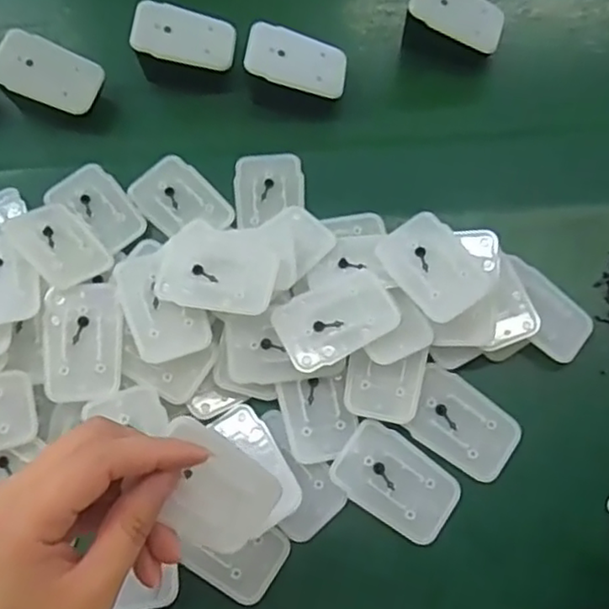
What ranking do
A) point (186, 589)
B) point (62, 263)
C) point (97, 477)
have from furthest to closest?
point (62, 263) → point (186, 589) → point (97, 477)

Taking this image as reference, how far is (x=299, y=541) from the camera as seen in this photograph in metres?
0.361

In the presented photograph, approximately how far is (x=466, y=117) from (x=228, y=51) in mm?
174

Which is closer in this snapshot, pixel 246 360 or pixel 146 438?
pixel 146 438

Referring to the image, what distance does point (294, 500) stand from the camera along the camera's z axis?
0.355 meters

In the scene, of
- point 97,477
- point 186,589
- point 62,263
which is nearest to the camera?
point 97,477

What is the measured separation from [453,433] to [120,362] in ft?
0.655

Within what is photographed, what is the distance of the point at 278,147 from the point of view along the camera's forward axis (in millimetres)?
439

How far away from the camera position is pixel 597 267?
413 mm

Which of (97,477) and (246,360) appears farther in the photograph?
(246,360)

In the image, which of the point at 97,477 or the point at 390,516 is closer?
the point at 97,477

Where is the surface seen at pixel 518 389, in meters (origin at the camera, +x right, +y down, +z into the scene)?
(0.129, 0.051, 0.387)

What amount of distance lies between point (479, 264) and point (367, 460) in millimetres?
131

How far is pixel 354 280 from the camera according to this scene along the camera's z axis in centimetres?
39.0

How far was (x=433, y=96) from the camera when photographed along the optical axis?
0.461m

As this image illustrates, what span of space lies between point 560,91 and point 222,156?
9.65 inches

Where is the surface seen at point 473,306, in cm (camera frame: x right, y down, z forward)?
(9.7, 0.1, 37.0)

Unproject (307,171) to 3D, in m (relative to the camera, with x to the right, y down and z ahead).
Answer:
(0.002, -0.089, 0.429)

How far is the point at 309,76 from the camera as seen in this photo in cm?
42.9

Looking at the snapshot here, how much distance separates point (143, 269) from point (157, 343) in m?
0.048

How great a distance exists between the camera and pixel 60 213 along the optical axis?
1.357ft

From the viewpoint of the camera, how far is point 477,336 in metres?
0.377

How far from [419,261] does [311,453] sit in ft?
0.428
